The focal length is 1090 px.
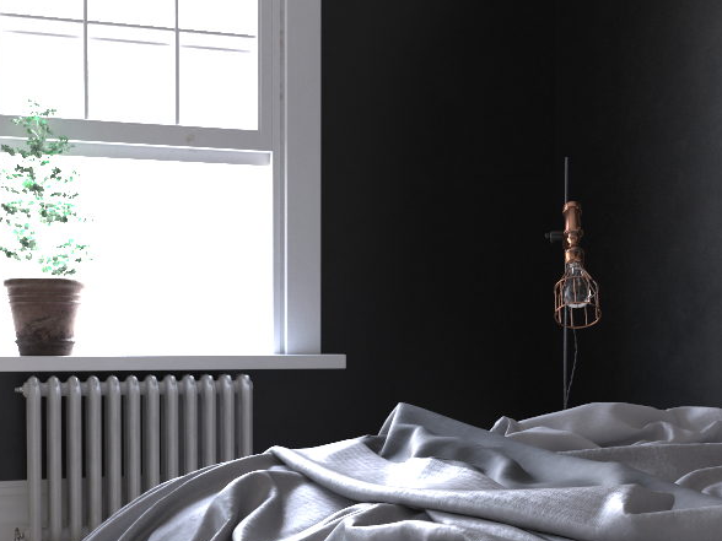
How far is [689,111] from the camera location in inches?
198

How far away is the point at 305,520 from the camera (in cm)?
211

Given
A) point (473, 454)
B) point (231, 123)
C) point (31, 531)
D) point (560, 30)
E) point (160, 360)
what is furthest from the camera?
point (560, 30)

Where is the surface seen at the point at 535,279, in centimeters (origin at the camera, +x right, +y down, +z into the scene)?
(94, 5, 599)

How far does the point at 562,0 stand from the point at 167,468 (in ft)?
10.7

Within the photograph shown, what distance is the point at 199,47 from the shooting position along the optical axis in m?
5.29

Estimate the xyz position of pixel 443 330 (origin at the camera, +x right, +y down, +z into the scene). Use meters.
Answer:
(0.44, 0.32, 5.77)

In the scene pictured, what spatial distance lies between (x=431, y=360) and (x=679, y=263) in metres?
1.37

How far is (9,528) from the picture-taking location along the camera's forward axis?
4866mm

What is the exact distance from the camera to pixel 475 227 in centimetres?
587

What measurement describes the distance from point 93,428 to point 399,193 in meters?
2.03

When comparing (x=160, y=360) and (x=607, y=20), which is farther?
(x=607, y=20)

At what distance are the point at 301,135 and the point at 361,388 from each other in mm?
1309

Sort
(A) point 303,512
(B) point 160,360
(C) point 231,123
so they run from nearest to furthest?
(A) point 303,512, (B) point 160,360, (C) point 231,123

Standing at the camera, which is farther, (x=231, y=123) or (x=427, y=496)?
(x=231, y=123)

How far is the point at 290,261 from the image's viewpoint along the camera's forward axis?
5337mm

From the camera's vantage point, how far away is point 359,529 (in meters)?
1.66

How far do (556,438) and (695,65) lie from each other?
2803mm

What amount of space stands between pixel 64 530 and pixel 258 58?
2422 mm

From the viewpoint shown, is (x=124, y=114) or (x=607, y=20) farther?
(x=607, y=20)

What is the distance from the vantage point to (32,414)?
4605 millimetres

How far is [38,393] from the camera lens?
4624 mm

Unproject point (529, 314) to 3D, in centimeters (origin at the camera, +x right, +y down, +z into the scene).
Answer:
(91, 24, 596)
